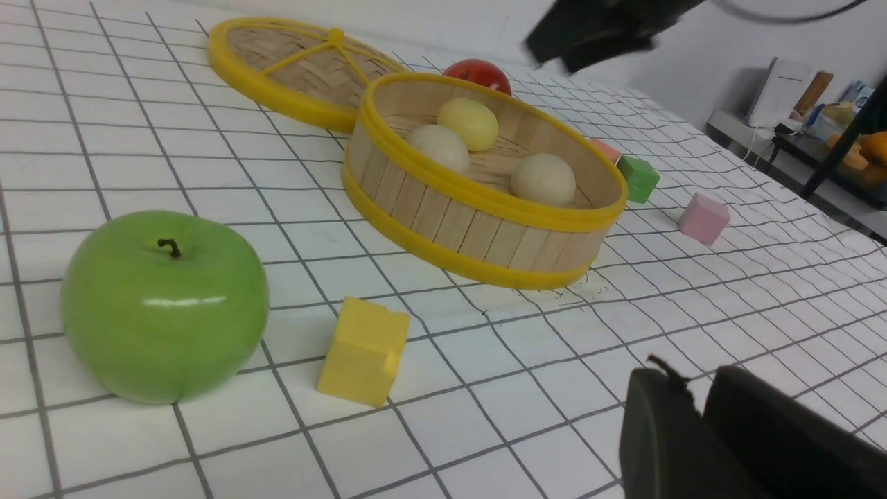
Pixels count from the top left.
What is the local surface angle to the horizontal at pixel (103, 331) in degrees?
Roughly 76°
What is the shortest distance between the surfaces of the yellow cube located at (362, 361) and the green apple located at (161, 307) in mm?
Roughly 34mm
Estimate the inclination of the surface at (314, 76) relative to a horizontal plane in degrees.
Roughly 12°
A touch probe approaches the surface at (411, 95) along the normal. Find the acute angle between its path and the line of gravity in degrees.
Roughly 78°
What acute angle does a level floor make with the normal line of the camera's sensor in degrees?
Roughly 31°
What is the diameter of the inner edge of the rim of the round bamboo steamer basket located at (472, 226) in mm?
Roughly 207mm
